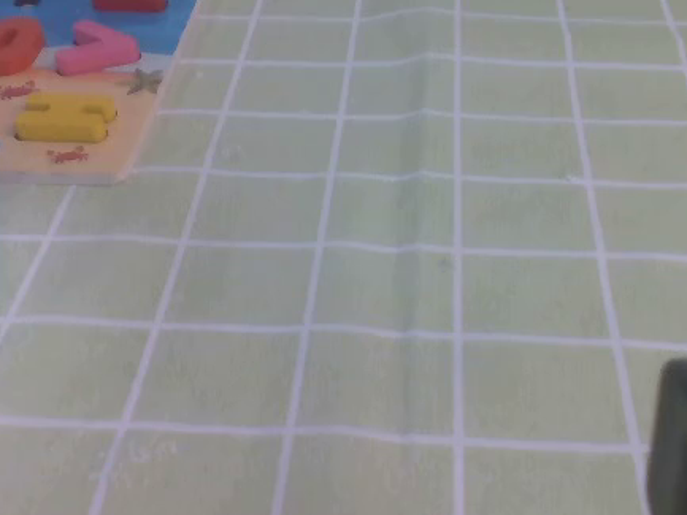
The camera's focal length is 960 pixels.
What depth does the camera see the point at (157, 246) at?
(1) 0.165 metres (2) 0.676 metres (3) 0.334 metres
3
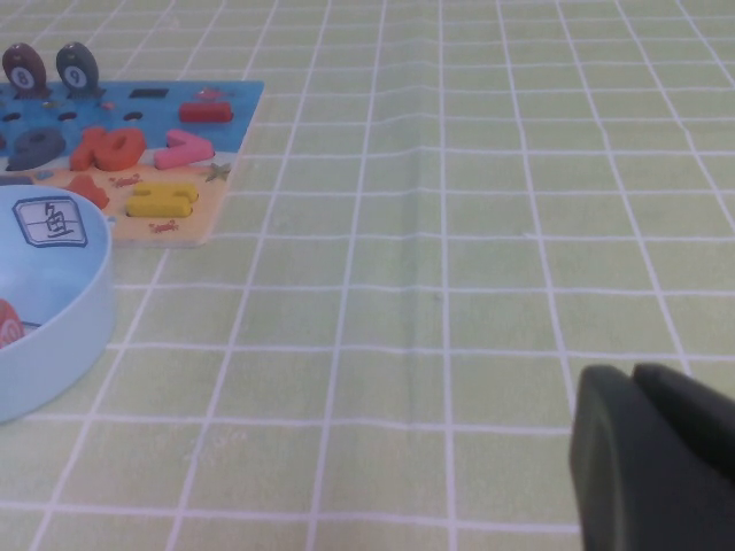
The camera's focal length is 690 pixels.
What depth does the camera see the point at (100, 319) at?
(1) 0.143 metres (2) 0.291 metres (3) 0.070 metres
2
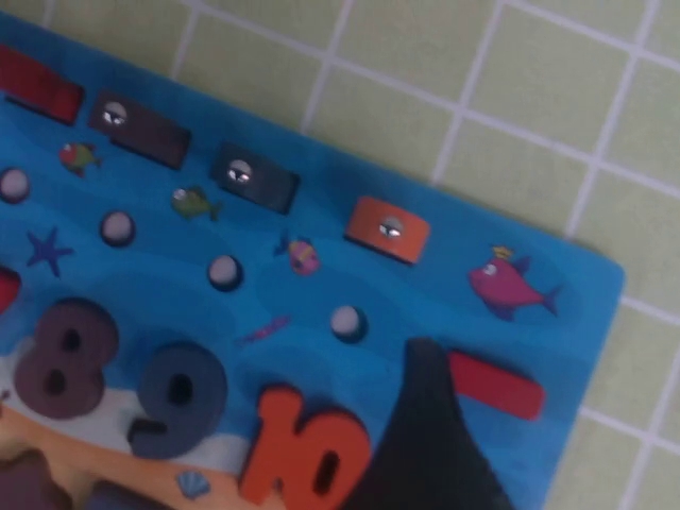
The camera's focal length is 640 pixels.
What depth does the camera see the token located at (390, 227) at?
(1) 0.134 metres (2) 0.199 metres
2
